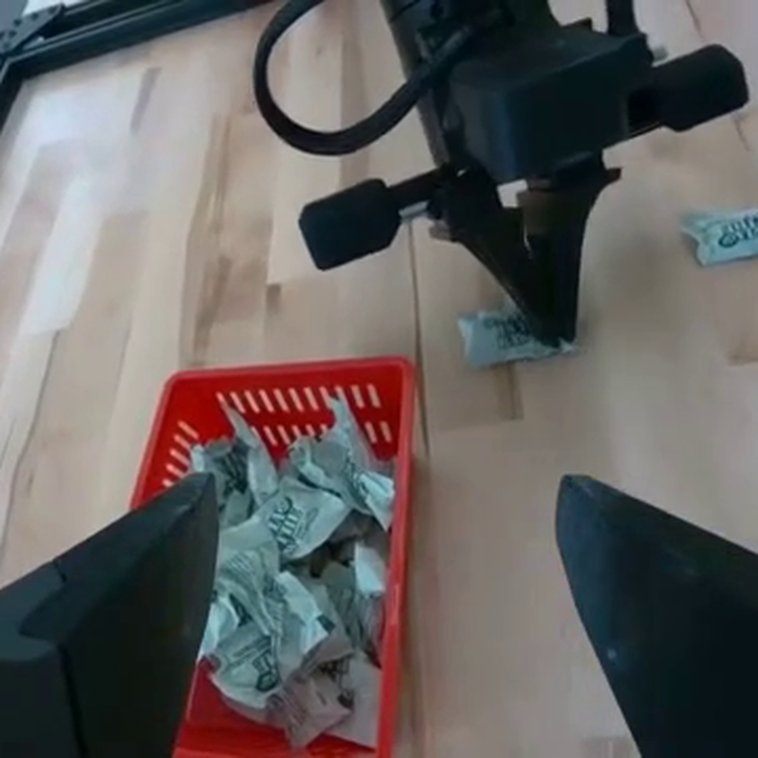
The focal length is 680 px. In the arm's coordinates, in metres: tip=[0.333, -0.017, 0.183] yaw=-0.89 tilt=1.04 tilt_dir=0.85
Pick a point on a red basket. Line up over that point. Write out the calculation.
Red basket: pixel (272, 392)
Going straight down, the gripper lands at: (490, 734)
Gap right in the picture ≈ -0.071 m
Gap up in the picture ≈ 0.130 m
Picture right, in the arm's axes = (cos(yaw), sin(yaw)) = (cos(-0.89), sin(-0.89)) = (0.629, -0.777)
Picture up, in the arm's axes = (-sin(yaw), cos(yaw)) = (0.777, 0.629)
Move = gap right × picture right + gap up × picture up = -0.071 × (0.629, -0.777) + 0.130 × (0.777, 0.629) = (0.056, 0.137) m
New position = tip + move = (0.333, -0.017) + (0.056, 0.137) = (0.389, 0.120) m
Length of the move = √(0.056² + 0.137²) = 0.148 m
Lined up before the move (within 0.02 m)? 0.148 ≥ 0.02, so no
